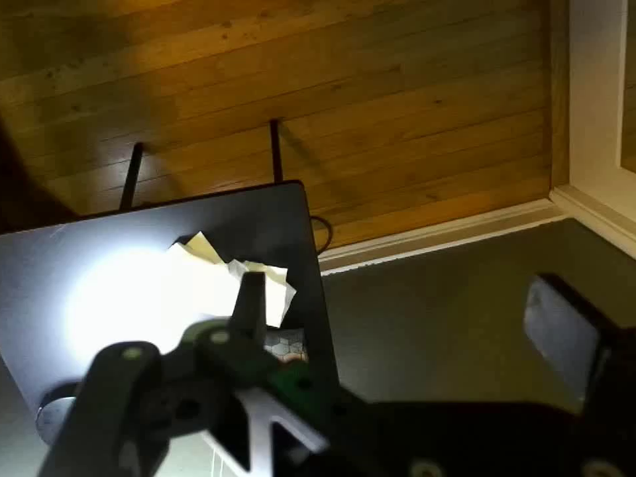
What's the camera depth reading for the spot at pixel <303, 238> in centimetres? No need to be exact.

64

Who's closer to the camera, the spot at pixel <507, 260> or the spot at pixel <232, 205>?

spot at pixel <232, 205>

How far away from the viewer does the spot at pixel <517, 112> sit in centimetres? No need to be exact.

128

